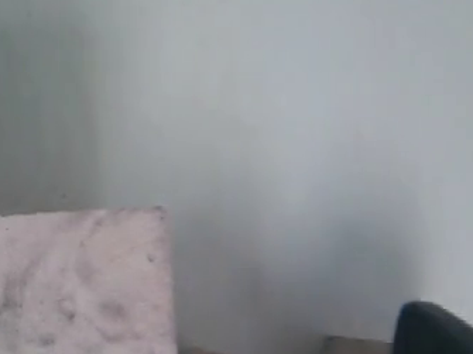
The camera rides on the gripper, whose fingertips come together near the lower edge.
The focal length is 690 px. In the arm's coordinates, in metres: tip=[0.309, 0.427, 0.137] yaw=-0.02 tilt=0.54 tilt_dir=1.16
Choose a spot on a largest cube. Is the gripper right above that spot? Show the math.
Largest cube: at (34, 347)
Spot straight below the gripper: (78, 310)
Error right in the picture ≈ -0.012 m
Error up in the picture ≈ -0.010 m
Picture right, in the arm's axes = (cos(yaw), sin(yaw)) = (cos(-0.02), sin(-0.02)) = (1.000, -0.020)
Picture up, in the arm's axes = (-sin(yaw), cos(yaw)) = (0.020, 1.000)
Move = error right * picture right + error up * picture up = -0.012 * (1.000, -0.020) + (-0.010) * (0.020, 1.000) = (-0.012, -0.010) m
New position = tip + move = (0.309, 0.427) + (-0.012, -0.010) = (0.297, 0.417) m
Distance to move = sqrt((-0.012)^2 + (-0.010)^2) = 0.016 m
Lined up (within 0.02 m)? 0.016 < 0.02, so yes
